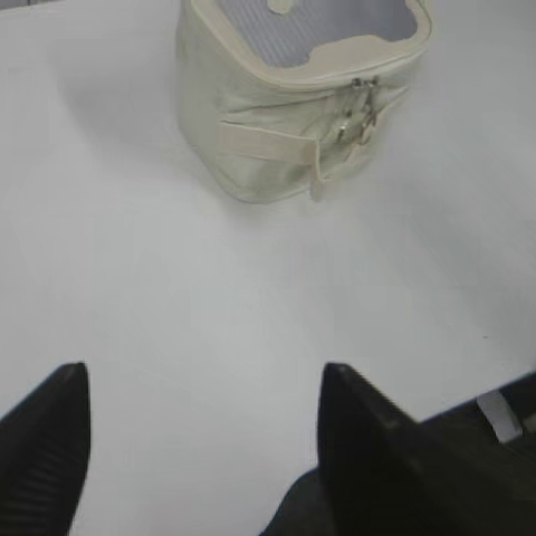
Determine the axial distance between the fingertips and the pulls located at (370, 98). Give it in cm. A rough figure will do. 33 cm forward.
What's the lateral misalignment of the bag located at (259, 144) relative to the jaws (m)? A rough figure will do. Roughly 0.05 m to the right.
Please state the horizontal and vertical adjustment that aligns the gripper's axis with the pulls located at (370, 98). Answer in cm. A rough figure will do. It's 13 cm to the right and 3 cm up.
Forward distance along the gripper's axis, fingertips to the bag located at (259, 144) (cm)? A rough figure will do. Looks like 33 cm.
